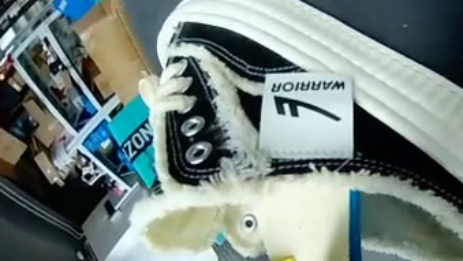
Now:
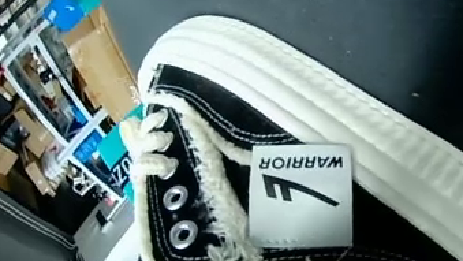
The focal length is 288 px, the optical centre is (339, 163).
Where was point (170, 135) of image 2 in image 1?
[189, 80]
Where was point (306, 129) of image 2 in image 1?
[313, 62]
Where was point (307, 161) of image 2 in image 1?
[314, 85]
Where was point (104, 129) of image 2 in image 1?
[114, 116]
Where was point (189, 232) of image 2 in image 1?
[203, 151]
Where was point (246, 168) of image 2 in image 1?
[258, 97]
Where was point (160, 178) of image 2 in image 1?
[179, 112]
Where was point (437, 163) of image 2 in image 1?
[431, 91]
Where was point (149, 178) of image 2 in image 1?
[168, 114]
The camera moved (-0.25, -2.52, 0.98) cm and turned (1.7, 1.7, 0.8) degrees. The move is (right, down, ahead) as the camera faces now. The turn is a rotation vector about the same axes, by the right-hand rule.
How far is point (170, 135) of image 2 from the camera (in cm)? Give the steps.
Match in image 1: (189, 80)
Lens distortion: too large to triangulate
Estimated depth: about 12.0 cm
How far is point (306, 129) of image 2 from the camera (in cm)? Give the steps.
Match in image 1: (313, 62)
Lens distortion: too large to triangulate
Estimated depth: about 10.2 cm
